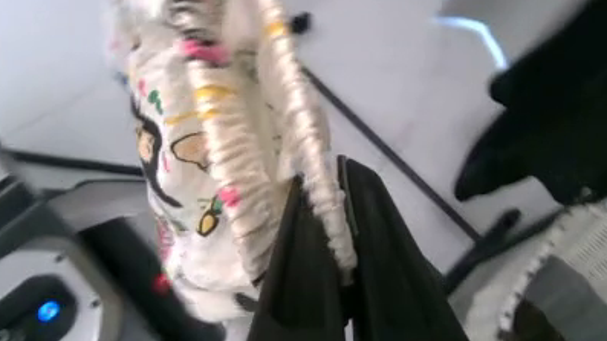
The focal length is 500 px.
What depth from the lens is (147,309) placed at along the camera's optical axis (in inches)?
29.28

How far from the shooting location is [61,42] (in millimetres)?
1180

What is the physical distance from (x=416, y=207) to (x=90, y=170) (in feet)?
2.419

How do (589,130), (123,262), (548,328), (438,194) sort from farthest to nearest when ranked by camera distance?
(438,194), (548,328), (123,262), (589,130)

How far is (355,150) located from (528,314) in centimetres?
51.5

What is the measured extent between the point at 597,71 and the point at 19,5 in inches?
48.82

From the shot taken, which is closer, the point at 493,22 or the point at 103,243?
the point at 103,243

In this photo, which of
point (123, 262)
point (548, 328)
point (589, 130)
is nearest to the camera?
point (589, 130)

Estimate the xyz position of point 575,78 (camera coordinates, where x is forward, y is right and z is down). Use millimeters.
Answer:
(617, 335, -113)

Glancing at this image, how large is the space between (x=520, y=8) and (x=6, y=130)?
127.5cm

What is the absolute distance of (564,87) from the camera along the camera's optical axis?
2.076 feet

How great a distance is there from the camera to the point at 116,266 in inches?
29.78

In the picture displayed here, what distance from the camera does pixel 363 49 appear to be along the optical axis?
4.348ft

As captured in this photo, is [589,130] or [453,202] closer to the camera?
[589,130]

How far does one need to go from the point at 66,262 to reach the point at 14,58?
85.3cm

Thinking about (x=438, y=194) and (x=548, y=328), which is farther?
(x=438, y=194)

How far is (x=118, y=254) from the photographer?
29.95 inches

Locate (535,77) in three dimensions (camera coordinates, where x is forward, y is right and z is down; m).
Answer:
(0.702, 0.325, -0.131)

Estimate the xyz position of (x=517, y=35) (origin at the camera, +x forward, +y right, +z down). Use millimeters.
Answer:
(1328, 565, -356)

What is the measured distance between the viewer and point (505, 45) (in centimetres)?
137.0

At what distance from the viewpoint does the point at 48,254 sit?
1.578ft

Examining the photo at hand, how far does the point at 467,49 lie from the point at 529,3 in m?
0.188

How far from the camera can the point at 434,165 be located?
1224mm
